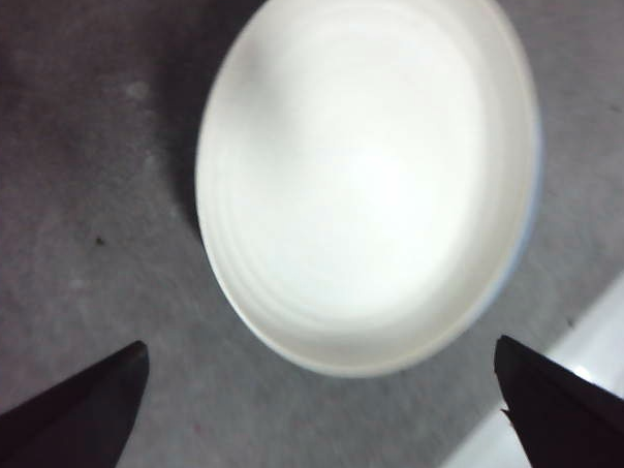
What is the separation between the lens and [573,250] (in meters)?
0.344

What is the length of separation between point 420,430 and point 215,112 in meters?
0.242

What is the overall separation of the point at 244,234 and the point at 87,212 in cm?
6.9

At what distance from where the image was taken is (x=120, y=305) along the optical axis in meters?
0.222

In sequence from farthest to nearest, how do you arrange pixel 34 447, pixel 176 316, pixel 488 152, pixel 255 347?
pixel 488 152 → pixel 255 347 → pixel 176 316 → pixel 34 447

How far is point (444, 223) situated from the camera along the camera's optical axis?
28.4 centimetres

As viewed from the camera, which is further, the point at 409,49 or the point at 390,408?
the point at 390,408

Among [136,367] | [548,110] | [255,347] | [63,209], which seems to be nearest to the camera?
[136,367]

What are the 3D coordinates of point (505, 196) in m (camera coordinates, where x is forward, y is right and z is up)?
(0.286, 0.119, 0.023)

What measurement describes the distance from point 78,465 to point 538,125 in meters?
0.317

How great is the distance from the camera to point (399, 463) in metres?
0.308

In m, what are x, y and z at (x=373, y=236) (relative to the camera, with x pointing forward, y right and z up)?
(0.264, 0.035, -0.001)

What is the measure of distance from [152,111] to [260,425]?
17.4cm

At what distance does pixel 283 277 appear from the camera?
24.4 cm

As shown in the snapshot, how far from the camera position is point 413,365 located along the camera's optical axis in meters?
0.301

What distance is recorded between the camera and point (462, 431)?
0.327 m

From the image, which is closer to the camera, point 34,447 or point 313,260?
point 34,447

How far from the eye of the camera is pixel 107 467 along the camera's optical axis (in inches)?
4.12

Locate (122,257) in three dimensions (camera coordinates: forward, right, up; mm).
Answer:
(219, -87, -11)

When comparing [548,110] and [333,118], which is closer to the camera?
[333,118]

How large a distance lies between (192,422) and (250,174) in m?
0.132

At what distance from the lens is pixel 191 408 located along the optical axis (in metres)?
0.244

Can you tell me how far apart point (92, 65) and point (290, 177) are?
98 millimetres
